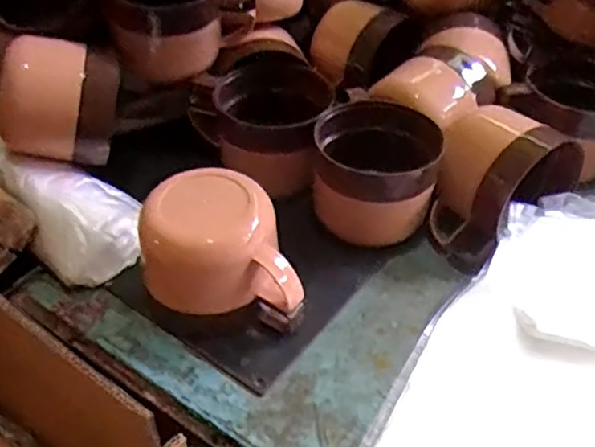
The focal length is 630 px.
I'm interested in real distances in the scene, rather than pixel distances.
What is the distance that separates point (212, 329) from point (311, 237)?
0.12m

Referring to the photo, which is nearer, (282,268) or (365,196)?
(282,268)

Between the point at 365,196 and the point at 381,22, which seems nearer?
the point at 365,196

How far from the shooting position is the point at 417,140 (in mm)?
586

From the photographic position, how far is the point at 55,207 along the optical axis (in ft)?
1.71

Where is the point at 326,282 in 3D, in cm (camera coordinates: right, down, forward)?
(2.4, 4.9, 52.1)

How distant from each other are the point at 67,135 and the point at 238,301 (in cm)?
21.4

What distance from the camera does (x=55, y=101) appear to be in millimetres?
505

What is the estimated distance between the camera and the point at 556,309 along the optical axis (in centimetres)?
50.9

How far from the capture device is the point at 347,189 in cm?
52.0

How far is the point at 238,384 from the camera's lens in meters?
0.47

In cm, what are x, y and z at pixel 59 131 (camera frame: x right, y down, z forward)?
(-20.1, -7.8, 53.3)

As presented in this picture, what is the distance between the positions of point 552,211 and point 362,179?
0.18m

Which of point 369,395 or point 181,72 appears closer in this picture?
point 369,395

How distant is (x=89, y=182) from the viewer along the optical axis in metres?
0.55

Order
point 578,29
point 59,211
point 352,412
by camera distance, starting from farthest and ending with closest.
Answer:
point 578,29 > point 59,211 > point 352,412

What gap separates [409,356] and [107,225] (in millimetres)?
264

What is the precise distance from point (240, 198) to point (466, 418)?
229 mm

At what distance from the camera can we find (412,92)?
1.860ft

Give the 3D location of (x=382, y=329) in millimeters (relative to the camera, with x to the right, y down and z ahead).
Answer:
(68, 84, 504)

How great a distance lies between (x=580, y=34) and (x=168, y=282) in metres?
0.49

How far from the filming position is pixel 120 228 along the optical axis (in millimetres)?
528

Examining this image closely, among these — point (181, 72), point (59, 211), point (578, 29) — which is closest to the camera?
point (59, 211)
